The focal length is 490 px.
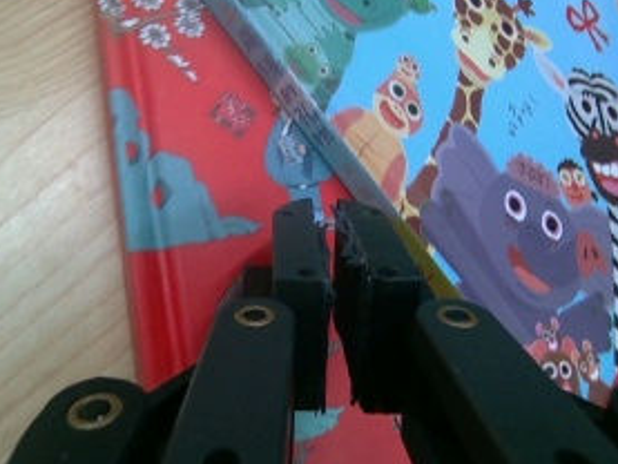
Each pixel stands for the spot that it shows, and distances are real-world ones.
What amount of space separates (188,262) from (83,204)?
0.094ft

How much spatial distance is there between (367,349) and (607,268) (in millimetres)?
136

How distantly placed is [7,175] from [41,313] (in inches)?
1.22

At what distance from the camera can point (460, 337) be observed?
6.7 centimetres

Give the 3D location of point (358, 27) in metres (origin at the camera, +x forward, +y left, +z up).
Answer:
(0.134, -0.013, 0.056)

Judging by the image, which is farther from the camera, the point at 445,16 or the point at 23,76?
the point at 445,16

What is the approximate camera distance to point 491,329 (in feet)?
0.23

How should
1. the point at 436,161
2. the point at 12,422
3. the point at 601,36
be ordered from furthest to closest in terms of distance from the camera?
the point at 601,36
the point at 436,161
the point at 12,422

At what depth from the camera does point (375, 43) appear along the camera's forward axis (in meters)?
0.14

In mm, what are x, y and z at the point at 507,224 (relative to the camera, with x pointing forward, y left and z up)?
(152, -60, 2)

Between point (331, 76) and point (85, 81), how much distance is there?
0.06 metres

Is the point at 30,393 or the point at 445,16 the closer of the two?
the point at 30,393

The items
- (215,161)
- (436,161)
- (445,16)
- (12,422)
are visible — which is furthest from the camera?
(445,16)

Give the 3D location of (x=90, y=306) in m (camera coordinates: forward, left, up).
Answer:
(0.102, 0.048, -0.016)

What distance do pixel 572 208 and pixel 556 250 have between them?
2.0cm

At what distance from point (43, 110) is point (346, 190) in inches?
2.93

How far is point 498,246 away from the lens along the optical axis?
0.15 m

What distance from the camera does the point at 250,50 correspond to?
11.8cm

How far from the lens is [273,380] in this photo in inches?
2.31

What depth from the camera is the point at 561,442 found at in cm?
5.1

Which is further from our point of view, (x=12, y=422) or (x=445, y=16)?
(x=445, y=16)

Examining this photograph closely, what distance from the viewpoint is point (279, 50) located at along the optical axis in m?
0.12

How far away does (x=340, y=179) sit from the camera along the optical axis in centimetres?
12.3
